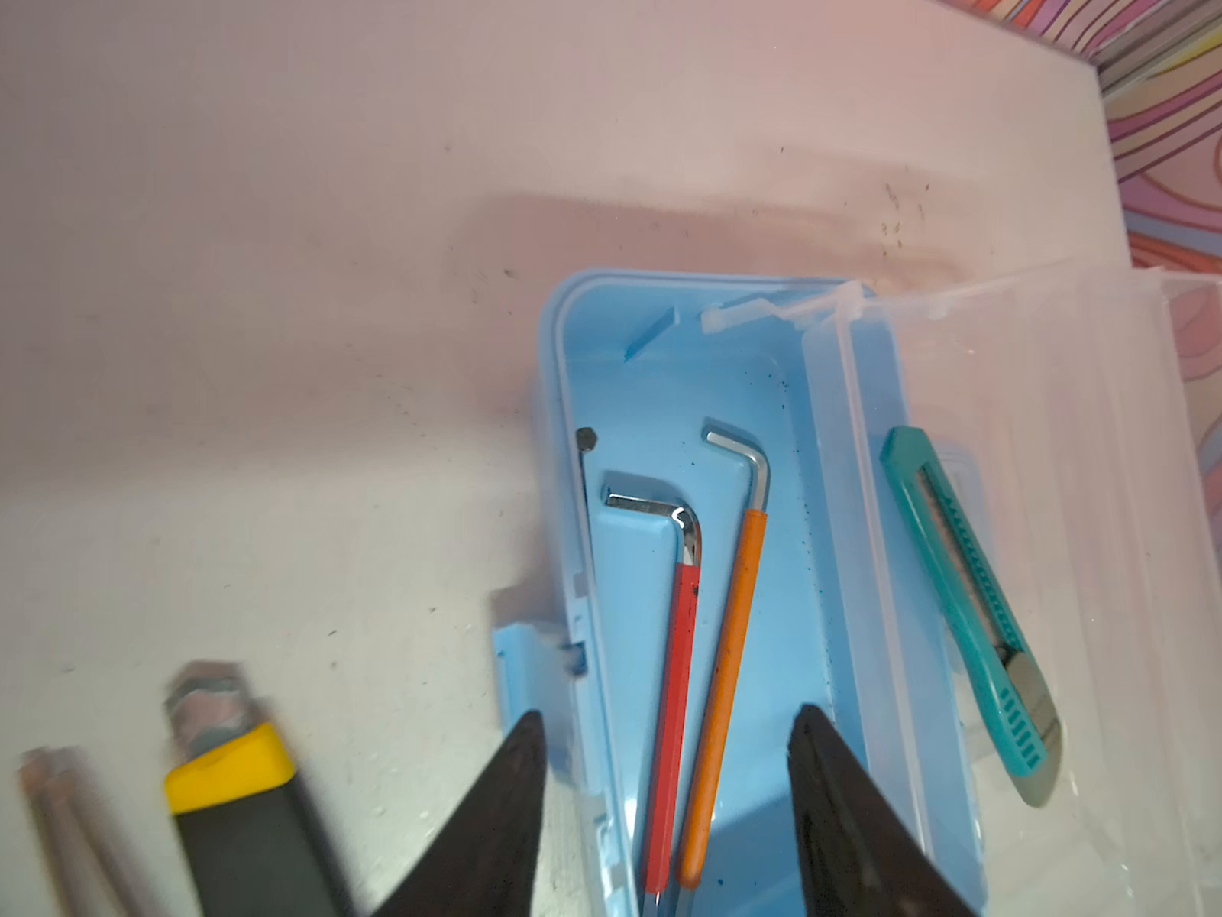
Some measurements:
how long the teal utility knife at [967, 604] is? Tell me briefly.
Roughly 15.6 cm at its longest.

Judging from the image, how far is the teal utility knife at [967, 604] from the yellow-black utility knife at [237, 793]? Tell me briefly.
About 26.4 cm, straight-line.

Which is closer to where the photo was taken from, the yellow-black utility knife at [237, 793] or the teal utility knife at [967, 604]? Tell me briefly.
The yellow-black utility knife.

